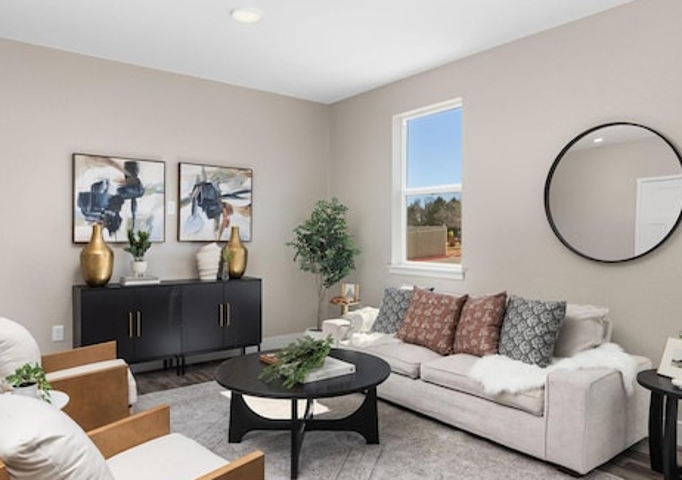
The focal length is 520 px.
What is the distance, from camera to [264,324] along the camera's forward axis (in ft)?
17.5

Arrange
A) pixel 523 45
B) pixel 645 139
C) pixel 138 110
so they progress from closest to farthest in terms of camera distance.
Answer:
pixel 645 139
pixel 523 45
pixel 138 110

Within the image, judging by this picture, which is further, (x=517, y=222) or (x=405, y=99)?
(x=405, y=99)

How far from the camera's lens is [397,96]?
4.94 meters

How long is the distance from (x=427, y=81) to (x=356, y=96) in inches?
40.2

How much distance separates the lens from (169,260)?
478 centimetres

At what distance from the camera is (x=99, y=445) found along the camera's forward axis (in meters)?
1.85

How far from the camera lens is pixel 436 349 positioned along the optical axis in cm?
356

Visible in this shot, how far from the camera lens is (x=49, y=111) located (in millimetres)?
4182

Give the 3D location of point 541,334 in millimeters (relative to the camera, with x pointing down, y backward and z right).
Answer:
(562, -3063, 1189)

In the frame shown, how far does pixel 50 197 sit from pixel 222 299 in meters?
1.57

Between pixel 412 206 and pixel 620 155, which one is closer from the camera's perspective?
pixel 620 155

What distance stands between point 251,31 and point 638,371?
3324 mm

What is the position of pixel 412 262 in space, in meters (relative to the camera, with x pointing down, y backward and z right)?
(0.21, -4.93, 0.68)

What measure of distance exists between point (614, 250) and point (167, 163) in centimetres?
369

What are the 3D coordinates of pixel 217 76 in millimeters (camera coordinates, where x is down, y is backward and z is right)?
(-1497, -4884, -1126)

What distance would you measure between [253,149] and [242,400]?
2952 millimetres

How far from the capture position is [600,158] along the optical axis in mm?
3402

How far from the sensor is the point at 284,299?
548cm

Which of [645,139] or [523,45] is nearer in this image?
[645,139]

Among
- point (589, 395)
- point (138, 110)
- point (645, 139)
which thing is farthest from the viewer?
point (138, 110)

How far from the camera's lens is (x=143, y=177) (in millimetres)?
4601

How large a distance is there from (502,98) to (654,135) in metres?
1.18
